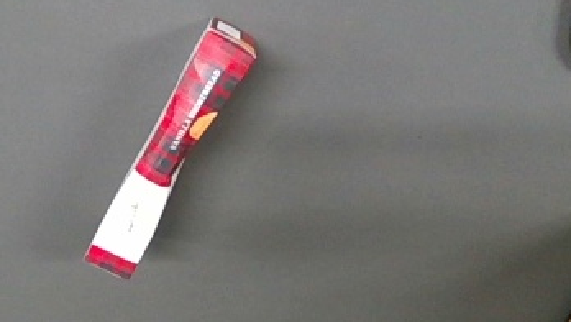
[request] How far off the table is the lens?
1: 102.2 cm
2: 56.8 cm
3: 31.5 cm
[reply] 2
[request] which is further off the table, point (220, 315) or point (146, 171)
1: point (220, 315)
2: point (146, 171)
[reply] 2
